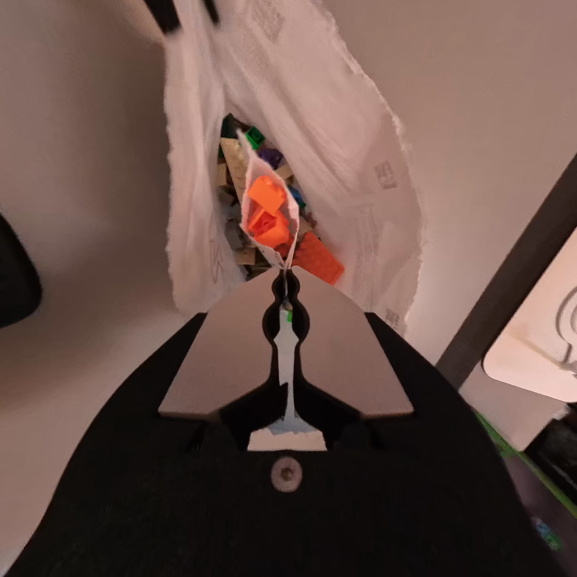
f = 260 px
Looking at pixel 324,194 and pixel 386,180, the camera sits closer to pixel 386,180.
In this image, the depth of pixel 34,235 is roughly 23.5 centimetres.
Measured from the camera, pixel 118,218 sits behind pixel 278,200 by 11.4 centimetres.
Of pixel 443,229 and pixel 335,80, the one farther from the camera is pixel 443,229.
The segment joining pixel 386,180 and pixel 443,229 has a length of 17.6 centimetres.
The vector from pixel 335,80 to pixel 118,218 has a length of 21.2 centimetres.
